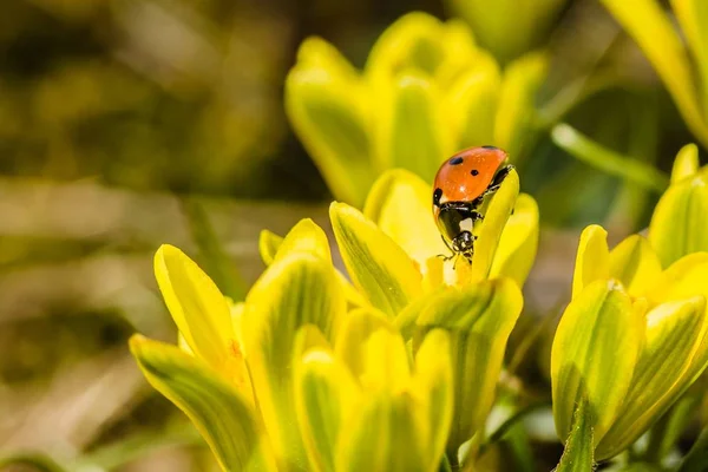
<question>Next: overall length of the yellow flower at pixel x=406, y=103.</question>
<answer>I make the yellow flower at pixel x=406, y=103 about 0.7 inches.</answer>
<question>depth from camera for the yellow flower at pixel x=406, y=103</question>
<answer>Around 3.9 inches.</answer>
